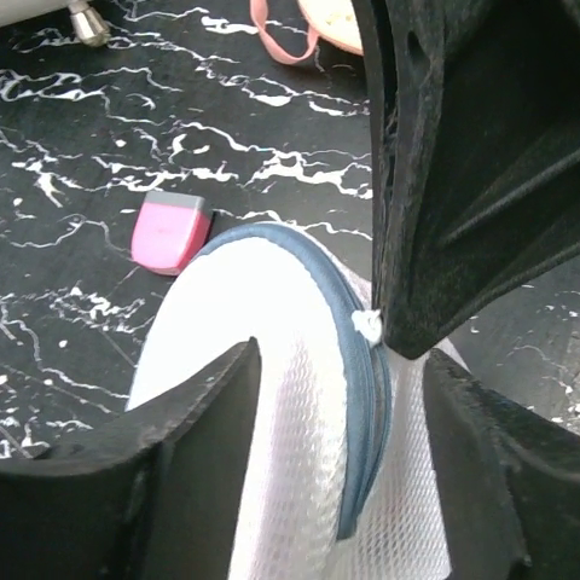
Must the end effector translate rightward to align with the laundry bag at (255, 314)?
Nope.
